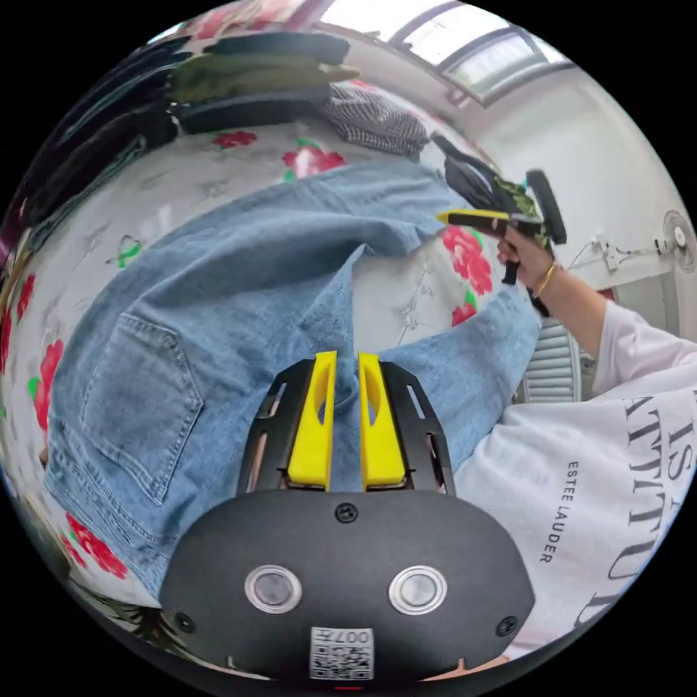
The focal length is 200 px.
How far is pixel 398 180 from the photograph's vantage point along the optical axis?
37.1 cm

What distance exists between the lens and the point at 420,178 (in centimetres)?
41.2

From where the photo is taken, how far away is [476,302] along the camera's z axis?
0.422 m

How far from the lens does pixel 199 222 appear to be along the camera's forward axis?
19.7cm
